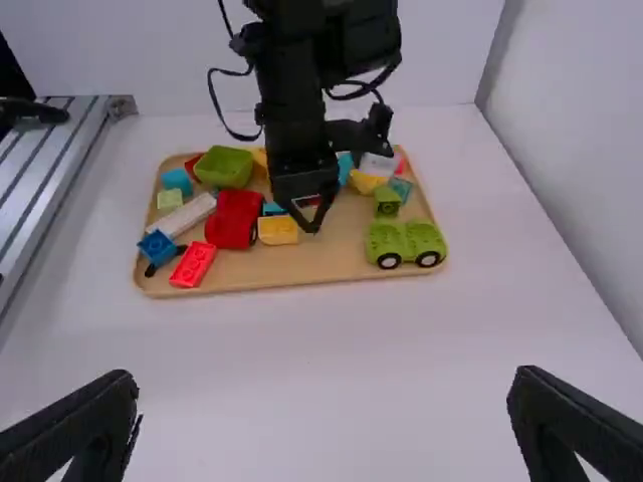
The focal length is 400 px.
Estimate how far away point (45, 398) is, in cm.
37.3
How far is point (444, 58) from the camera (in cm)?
68.8
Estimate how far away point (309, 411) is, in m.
0.370
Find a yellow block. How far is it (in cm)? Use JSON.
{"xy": [277, 230], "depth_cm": 48.7}
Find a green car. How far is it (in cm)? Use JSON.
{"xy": [396, 243], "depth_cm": 47.1}
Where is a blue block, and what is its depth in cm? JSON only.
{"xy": [157, 246], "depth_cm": 46.6}
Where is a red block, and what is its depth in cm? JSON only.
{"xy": [193, 266], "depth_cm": 46.3}
